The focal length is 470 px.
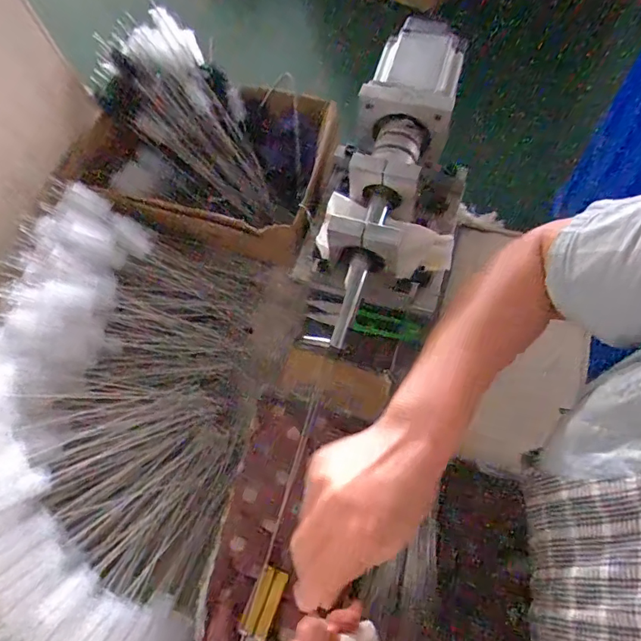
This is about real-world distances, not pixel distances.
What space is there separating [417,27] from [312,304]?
0.976 ft

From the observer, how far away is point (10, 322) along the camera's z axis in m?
0.397

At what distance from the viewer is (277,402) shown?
44.9 cm

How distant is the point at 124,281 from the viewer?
0.477 meters

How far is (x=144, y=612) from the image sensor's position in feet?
1.242

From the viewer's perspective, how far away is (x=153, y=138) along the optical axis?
0.569m

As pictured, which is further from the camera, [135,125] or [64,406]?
[135,125]

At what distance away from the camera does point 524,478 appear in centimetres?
34.4

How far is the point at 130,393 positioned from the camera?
444 millimetres

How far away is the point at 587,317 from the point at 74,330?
1.363ft

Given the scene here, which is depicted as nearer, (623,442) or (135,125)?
(623,442)

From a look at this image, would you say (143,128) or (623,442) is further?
(143,128)

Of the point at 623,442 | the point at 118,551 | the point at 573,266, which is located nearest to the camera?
the point at 623,442

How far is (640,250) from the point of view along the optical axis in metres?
0.280

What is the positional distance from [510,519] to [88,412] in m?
0.349

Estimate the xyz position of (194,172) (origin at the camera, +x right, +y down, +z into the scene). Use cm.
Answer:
(-15.2, -18.1, 57.7)

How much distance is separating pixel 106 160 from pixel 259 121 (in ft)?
0.645

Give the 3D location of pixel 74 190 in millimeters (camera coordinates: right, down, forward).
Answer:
(-258, -136, 499)

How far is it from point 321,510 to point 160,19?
1.810 feet

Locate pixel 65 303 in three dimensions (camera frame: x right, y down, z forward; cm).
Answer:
(-22.4, -1.5, 42.1)

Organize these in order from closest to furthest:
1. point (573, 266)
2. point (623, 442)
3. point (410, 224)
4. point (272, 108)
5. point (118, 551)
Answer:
point (623, 442) → point (573, 266) → point (118, 551) → point (410, 224) → point (272, 108)

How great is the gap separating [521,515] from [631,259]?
18.8cm

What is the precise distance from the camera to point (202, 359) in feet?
1.644
